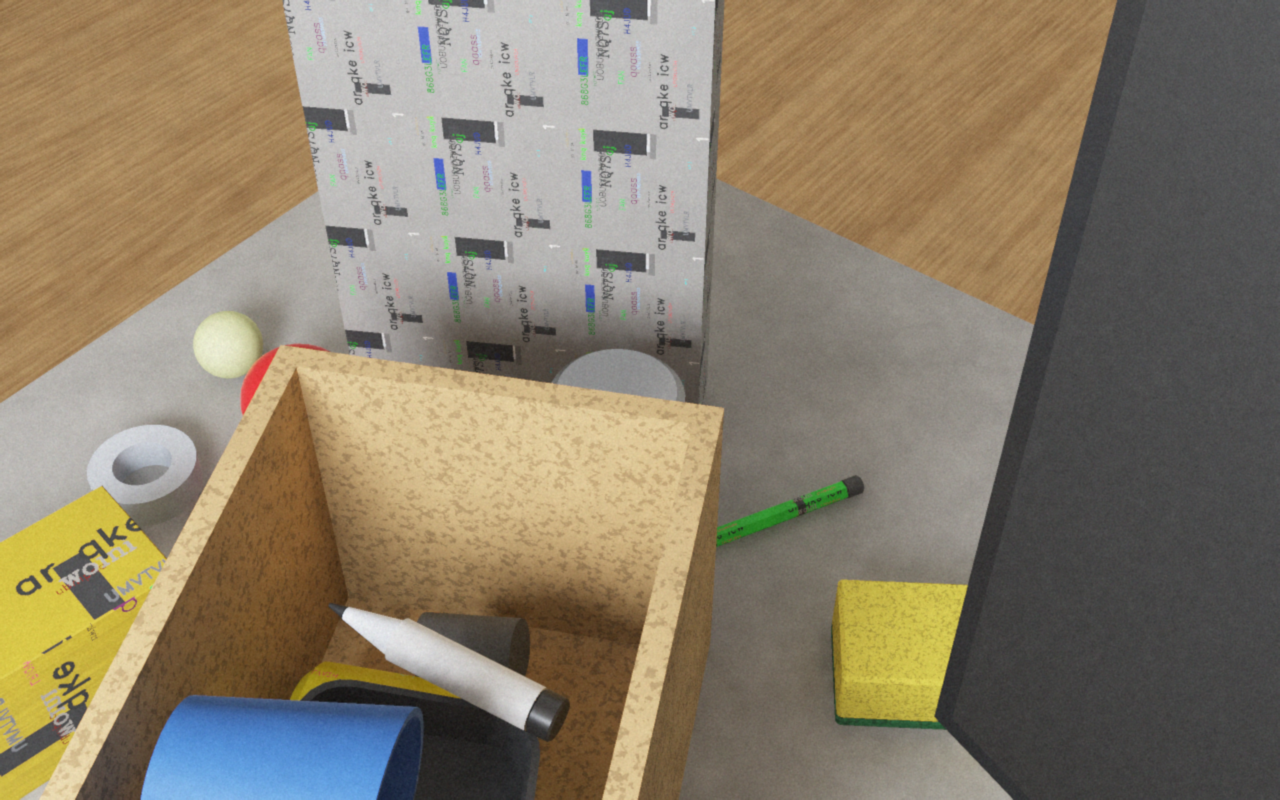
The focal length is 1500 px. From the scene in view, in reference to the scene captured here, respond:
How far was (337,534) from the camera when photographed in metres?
0.743

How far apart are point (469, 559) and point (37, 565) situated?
19.9 cm

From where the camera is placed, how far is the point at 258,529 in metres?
0.644

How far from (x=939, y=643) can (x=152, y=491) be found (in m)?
0.421

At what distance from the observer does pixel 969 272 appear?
2.302 m

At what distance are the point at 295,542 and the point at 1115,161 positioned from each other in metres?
0.426

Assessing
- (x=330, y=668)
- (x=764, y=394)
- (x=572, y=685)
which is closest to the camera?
(x=330, y=668)

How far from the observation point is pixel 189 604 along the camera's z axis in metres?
0.584

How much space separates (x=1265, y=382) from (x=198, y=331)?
0.643 meters

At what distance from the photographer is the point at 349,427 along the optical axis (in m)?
0.683

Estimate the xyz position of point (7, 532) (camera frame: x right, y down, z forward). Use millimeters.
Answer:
(-342, 72, 814)

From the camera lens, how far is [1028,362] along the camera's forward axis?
0.470 m

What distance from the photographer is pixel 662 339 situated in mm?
794

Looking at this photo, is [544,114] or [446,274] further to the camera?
[446,274]

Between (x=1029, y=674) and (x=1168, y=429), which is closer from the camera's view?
(x=1168, y=429)

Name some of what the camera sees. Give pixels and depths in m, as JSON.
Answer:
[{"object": "ball", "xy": [228, 344], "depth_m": 0.869}]

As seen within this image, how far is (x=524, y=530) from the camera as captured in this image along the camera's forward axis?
0.712m

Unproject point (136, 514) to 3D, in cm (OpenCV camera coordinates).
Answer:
(-27.1, 6.2, 81.0)
